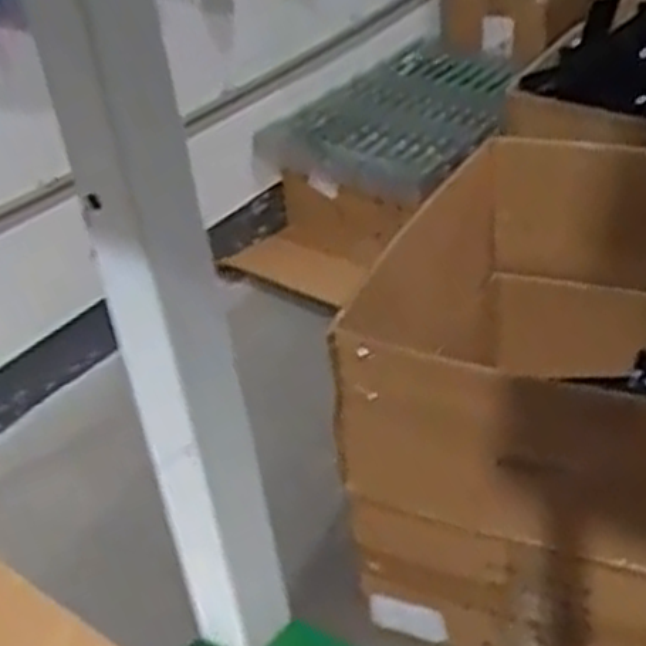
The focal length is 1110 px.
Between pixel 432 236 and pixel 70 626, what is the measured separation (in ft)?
2.629

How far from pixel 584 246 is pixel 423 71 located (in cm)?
93.8

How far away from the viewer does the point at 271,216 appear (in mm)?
2635

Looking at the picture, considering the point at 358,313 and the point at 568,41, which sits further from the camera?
the point at 568,41

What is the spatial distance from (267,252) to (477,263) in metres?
0.901

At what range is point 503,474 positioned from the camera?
1.377 m

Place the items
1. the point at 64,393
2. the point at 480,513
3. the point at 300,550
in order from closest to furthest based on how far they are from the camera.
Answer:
1. the point at 480,513
2. the point at 300,550
3. the point at 64,393

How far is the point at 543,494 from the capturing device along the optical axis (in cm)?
136.6

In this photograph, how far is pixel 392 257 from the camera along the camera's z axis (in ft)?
4.966

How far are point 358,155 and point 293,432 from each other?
0.811 meters

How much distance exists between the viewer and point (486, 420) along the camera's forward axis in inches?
52.60

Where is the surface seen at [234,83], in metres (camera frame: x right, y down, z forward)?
(-0.191, -0.521, 2.394)

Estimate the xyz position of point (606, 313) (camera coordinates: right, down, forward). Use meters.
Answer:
(0.465, -0.016, 1.789)

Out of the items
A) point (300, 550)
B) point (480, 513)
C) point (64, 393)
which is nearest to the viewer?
point (480, 513)

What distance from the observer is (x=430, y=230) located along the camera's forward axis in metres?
1.560

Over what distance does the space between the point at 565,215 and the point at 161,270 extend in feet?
4.720

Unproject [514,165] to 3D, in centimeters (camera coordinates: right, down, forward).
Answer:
(31.5, -25.9, 179.2)

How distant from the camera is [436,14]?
2775mm

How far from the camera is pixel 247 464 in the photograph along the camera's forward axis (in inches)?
24.28

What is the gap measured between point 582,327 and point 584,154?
0.288 m

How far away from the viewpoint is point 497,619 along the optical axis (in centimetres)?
150.0

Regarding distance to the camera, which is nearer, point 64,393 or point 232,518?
point 232,518

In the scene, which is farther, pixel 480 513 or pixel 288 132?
pixel 288 132
